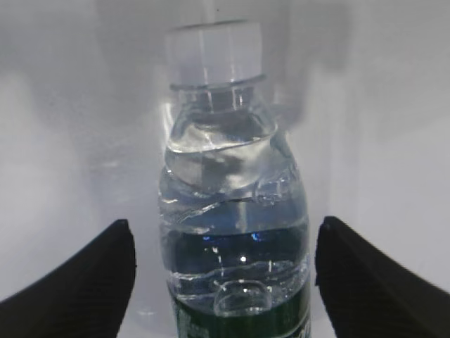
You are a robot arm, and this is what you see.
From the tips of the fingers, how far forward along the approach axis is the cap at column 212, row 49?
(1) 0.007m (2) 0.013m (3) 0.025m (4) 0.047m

4

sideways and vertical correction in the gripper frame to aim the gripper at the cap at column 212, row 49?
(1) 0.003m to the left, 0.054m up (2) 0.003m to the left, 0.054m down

1

